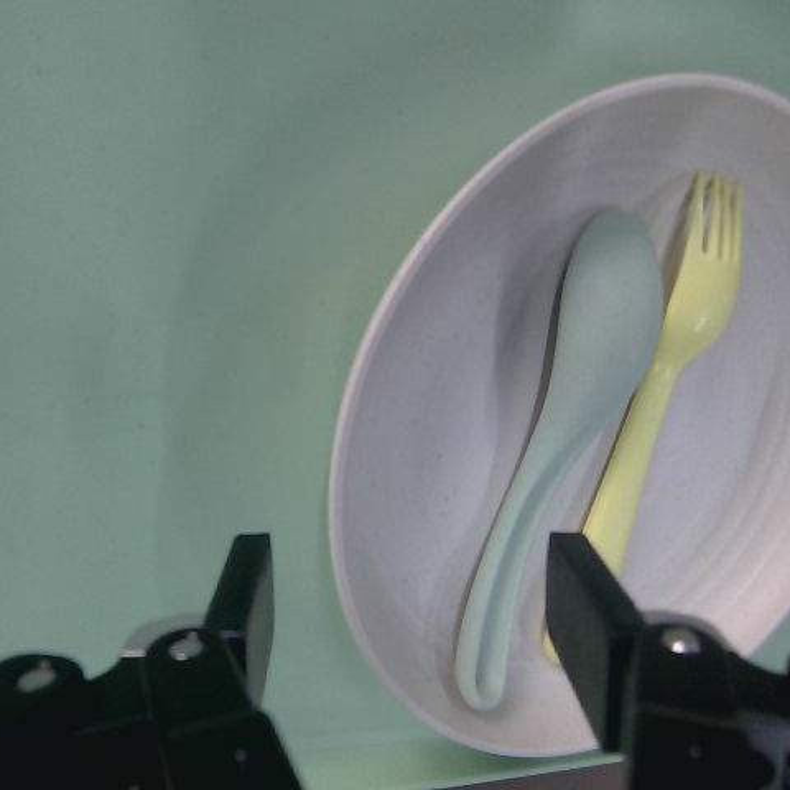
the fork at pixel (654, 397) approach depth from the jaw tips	8.0 cm
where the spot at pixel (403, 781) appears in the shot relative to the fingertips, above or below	Below
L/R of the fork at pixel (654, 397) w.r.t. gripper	Right
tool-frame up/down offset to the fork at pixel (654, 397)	Up 2.2 cm
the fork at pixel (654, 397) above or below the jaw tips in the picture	Above
